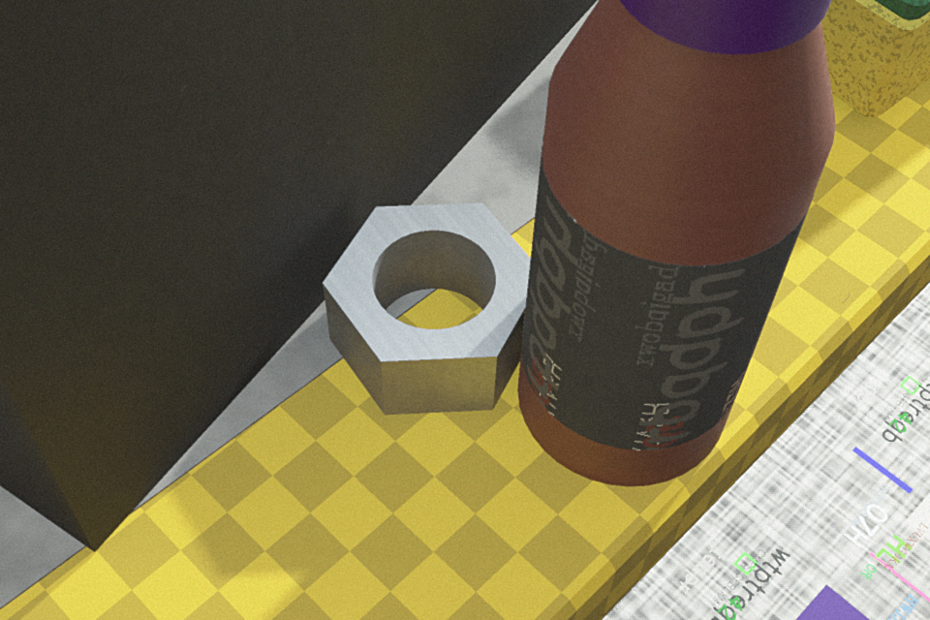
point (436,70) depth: 10.3 inches
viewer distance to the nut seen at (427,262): 10.3 inches
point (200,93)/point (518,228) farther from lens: Point (518,228)
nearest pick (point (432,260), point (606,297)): Point (606,297)
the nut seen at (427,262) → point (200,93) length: 3.2 inches
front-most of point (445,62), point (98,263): Point (98,263)
